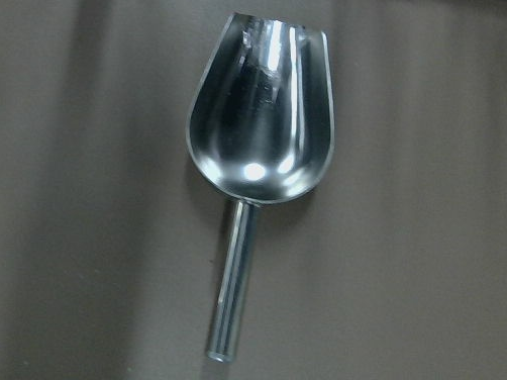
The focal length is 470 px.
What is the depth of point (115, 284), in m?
0.328
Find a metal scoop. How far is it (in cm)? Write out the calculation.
Position in the image: (261, 126)
Edges: (207, 352), (288, 24)
Span in the image = √((288 − 207)² + (352 − 24)²) = 338 px
True span ≈ 22.8 cm
Distance = focal length × true span / span in the image = 470 × 22.8 / 338 = 31.7 cm
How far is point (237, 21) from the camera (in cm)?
33.6
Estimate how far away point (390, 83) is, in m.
0.358
